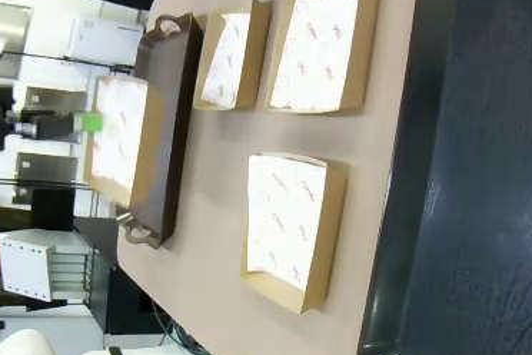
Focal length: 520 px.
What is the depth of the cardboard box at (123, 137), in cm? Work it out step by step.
Real size ≈ 15.4 cm
Opposite edges: (114, 202), (133, 77)
Size in pixels = √((133 - 114)² + (202 - 77)²) = 126 px
Distance = focal length · real size / size in pixels = 520 · 15.4 / 126 = 63.6 cm
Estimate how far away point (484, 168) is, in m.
0.34
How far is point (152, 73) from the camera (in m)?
0.94
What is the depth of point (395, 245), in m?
0.40
